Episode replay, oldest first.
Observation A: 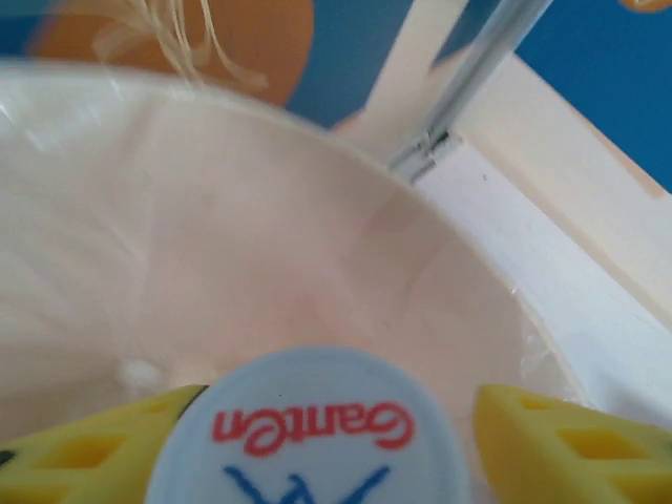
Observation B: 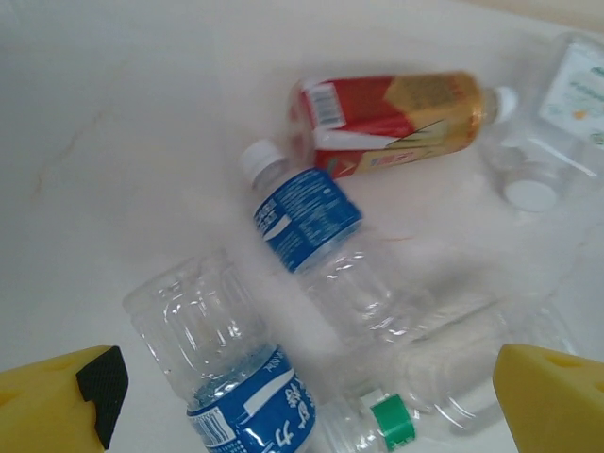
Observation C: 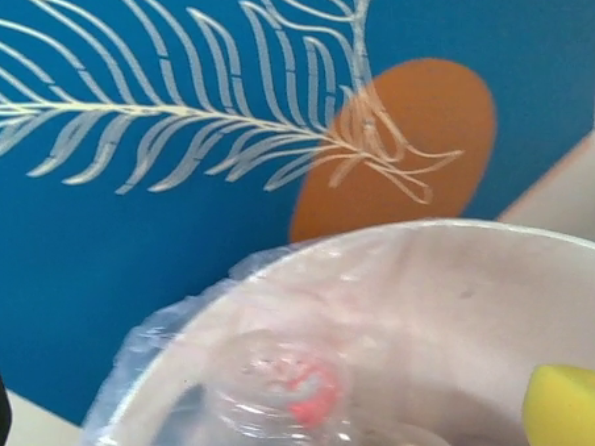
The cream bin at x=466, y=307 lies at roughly 261 mm from the camera.
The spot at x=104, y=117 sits 192 mm from the camera.
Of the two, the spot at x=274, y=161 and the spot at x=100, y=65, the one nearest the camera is the spot at x=100, y=65.
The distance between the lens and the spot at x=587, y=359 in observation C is 244 mm.
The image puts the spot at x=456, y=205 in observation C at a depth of 366 mm.
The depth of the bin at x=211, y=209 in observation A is 153 mm.
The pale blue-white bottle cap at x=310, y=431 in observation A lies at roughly 62 mm from the camera.
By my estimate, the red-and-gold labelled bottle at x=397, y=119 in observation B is 258 mm from the camera.
